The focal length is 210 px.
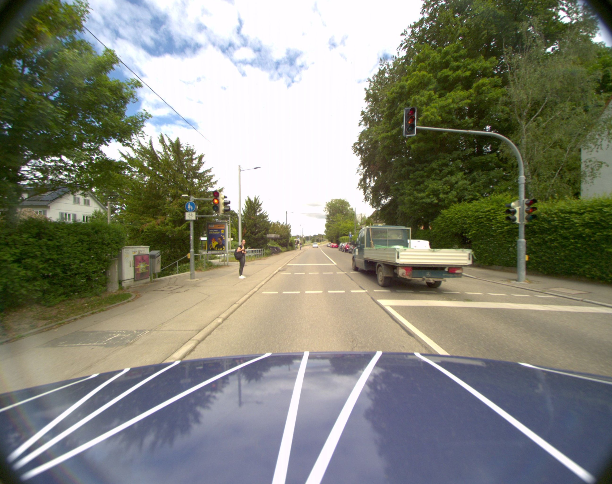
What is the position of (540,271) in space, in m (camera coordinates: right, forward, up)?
(9.81, 9.03, -1.12)

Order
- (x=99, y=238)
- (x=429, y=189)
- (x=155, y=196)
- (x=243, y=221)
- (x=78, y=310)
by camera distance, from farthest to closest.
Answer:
1. (x=243, y=221)
2. (x=429, y=189)
3. (x=155, y=196)
4. (x=99, y=238)
5. (x=78, y=310)

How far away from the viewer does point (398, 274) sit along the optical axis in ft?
19.1

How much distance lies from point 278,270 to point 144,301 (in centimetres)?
688

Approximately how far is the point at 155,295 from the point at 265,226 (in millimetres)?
17589

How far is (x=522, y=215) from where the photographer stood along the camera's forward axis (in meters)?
8.20

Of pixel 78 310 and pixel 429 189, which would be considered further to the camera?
pixel 429 189

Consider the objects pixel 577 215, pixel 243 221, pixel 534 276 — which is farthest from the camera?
pixel 243 221

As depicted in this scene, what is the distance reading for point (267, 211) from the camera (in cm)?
2469

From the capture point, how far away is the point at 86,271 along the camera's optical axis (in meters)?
5.72

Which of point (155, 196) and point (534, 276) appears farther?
point (155, 196)

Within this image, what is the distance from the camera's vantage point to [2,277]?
14.2ft

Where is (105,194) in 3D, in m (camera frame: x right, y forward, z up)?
(-5.76, 6.15, 1.43)

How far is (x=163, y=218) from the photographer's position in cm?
1125

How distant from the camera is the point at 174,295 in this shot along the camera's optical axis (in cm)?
688

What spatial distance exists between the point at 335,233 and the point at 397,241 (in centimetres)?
7099

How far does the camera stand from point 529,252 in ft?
30.7

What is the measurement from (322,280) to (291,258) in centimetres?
1254

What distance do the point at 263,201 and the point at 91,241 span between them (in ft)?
67.0

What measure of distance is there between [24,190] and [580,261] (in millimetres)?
17001

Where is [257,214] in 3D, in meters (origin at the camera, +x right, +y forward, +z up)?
(-5.22, 22.58, 3.16)

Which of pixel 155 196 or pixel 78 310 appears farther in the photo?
pixel 155 196

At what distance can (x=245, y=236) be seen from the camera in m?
23.6
